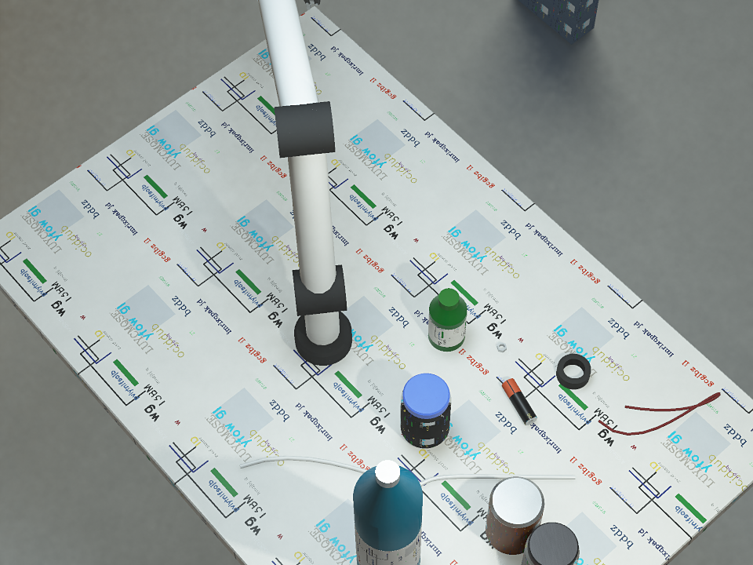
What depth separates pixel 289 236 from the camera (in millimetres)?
2442

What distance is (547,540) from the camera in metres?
2.08

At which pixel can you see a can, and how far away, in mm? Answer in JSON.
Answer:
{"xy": [513, 514], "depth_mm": 2092}

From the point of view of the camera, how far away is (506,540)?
83.93 inches

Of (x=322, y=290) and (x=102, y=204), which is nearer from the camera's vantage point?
(x=322, y=290)

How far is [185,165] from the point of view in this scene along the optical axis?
2.51m

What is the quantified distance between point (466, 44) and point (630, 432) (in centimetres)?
161.7

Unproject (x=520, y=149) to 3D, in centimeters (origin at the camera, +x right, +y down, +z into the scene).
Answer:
(32.3, -29.8, 352.7)

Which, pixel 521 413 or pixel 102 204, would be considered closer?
pixel 521 413

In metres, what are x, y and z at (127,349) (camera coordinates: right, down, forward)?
(-0.372, 0.100, 2.346)

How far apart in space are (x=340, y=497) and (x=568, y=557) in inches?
13.69

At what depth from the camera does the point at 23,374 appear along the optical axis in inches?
128.19

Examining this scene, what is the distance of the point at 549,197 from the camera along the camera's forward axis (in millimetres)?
3462

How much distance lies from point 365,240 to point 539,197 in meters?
1.10

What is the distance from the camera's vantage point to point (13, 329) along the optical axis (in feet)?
10.86

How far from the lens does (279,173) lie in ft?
8.21

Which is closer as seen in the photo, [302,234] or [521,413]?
[302,234]

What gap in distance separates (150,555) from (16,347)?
554mm
